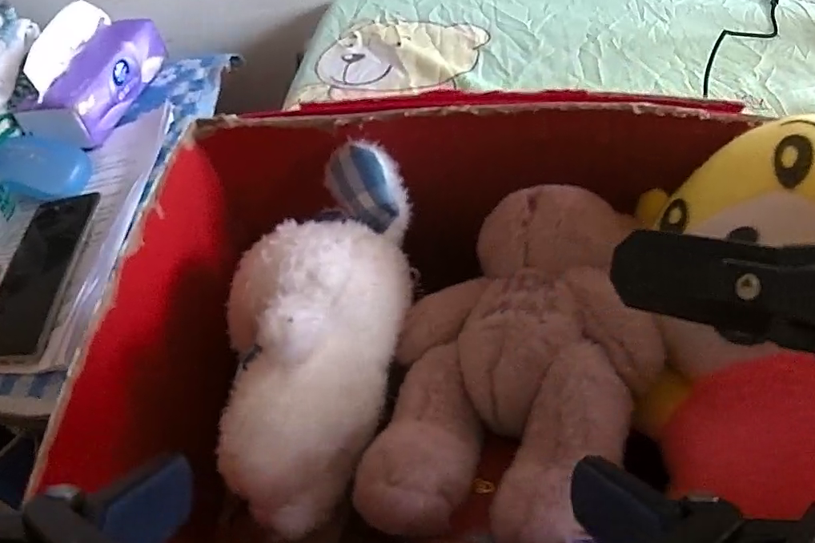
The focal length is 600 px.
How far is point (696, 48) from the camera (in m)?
0.433
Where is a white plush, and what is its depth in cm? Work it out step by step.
Pixel: (321, 293)
Edges: (304, 535), (325, 221)
Size in the image = √((325 − 304)² + (535 − 221)²) = 315 px
Actual size ≈ 10.9 cm
Depth = focal length × actual size ÷ size in the image = 600 × 10.9 ÷ 315 = 20.8 cm
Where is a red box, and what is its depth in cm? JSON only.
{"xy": [148, 388], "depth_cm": 20.6}
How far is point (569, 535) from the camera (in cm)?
15.7
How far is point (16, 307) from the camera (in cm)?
37.7
